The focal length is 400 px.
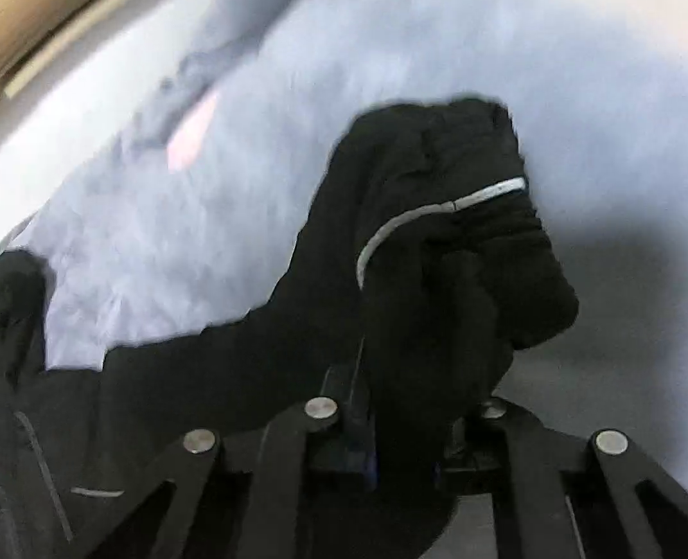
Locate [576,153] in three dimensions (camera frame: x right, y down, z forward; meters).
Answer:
(0.097, -0.052, 0.139)

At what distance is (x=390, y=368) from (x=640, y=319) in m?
0.102

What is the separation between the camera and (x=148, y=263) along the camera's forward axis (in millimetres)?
430

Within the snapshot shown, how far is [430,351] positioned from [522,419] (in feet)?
0.094

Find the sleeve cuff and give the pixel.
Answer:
(462, 223)

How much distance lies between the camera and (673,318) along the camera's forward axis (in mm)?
109

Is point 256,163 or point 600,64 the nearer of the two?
point 600,64

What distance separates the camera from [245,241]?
0.316 meters

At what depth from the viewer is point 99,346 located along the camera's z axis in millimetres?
414

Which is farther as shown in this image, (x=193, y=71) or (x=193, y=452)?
(x=193, y=71)

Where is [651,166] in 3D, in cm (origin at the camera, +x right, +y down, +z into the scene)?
(11.9, -4.2, 11.5)

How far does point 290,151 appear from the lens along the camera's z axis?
0.945ft

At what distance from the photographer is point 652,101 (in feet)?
0.386

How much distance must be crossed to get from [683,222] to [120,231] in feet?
1.995

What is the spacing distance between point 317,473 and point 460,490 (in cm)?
3.2

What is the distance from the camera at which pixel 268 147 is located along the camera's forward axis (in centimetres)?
31.2

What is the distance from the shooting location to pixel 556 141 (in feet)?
0.479

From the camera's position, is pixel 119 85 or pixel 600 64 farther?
pixel 119 85
